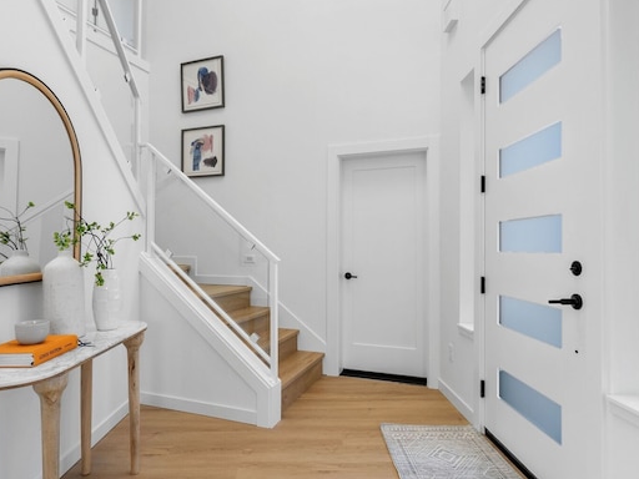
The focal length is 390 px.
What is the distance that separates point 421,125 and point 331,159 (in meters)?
0.83

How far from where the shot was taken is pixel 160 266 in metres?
2.84

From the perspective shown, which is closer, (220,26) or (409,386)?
(409,386)

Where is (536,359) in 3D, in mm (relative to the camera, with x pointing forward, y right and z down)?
(1945, 1061, 593)

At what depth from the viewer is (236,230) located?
9.52 feet

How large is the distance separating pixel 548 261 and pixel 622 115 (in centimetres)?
67

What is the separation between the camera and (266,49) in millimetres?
3883

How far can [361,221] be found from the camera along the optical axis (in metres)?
3.69

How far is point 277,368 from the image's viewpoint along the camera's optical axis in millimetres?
2820

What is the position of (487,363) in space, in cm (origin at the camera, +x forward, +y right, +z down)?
(245, 104, 77)

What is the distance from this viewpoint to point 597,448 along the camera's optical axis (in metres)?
1.51

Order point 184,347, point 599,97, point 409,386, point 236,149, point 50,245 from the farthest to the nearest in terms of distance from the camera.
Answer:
1. point 236,149
2. point 409,386
3. point 184,347
4. point 50,245
5. point 599,97

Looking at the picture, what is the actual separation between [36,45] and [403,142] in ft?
8.65

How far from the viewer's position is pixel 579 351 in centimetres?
164

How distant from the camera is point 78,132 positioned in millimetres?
2051

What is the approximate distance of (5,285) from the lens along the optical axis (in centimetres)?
154

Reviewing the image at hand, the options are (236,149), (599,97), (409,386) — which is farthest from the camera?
(236,149)

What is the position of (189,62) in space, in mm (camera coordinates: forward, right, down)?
(4158, -1391, -1876)

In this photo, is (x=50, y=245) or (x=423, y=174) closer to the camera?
(x=50, y=245)

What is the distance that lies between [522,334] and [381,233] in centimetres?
171

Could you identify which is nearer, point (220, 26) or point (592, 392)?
point (592, 392)

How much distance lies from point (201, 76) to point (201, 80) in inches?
1.5

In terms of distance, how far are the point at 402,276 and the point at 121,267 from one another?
229 cm
